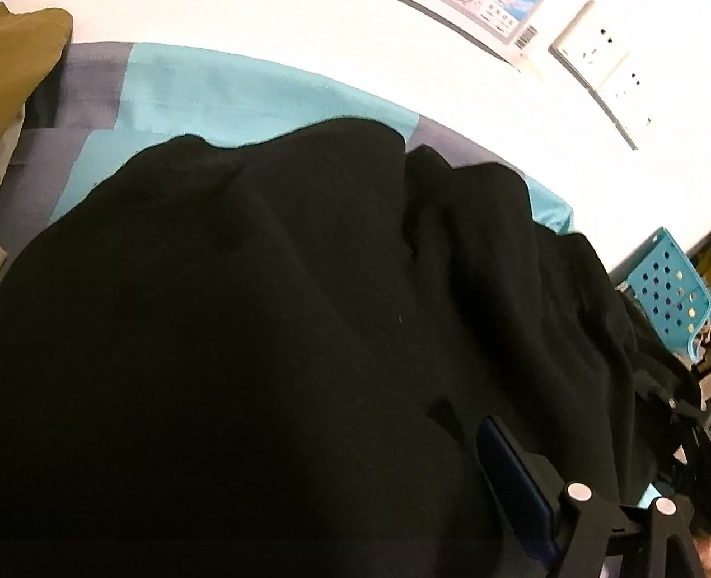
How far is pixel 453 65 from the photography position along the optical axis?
259 millimetres

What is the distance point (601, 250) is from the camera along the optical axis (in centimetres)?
56.4

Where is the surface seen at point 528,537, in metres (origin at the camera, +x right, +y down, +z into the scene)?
(0.044, 0.060, 0.061)

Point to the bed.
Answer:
(173, 84)

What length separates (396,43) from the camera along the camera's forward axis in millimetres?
237

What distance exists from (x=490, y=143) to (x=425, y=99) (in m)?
0.098

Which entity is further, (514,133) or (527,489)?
(514,133)

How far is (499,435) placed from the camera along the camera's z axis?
0.088 metres

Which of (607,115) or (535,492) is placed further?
(607,115)

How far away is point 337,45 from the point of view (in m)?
0.231

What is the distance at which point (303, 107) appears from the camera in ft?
0.726

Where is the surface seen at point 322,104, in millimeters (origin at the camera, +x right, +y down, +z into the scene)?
(-24, -136, 227)

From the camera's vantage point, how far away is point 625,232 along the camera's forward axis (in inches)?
20.87

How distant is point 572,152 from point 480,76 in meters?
0.181

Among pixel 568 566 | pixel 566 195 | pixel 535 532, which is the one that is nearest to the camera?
pixel 568 566

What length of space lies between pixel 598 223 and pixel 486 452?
580 millimetres

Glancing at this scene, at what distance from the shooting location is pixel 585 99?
290mm

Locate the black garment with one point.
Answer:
(241, 364)

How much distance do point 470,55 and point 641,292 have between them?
0.700 m
